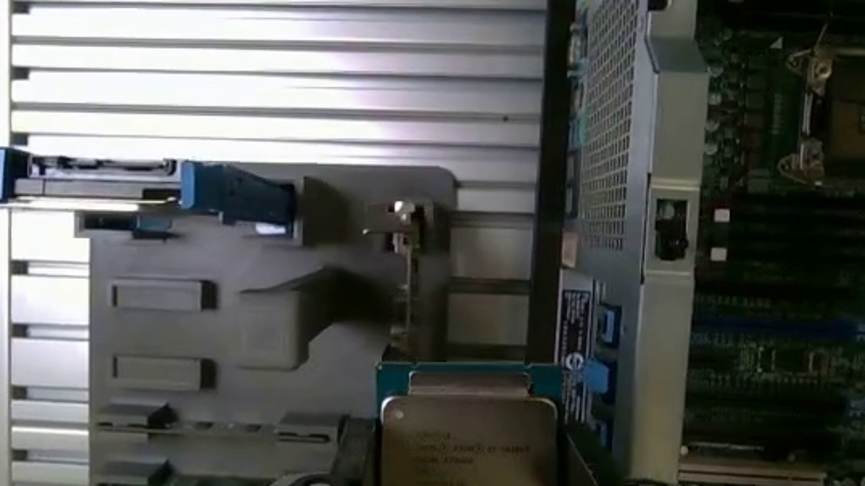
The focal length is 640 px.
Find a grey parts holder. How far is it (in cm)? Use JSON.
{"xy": [300, 324], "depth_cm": 23.5}
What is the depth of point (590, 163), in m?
0.29
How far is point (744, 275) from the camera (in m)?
0.35
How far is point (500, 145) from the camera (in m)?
0.37
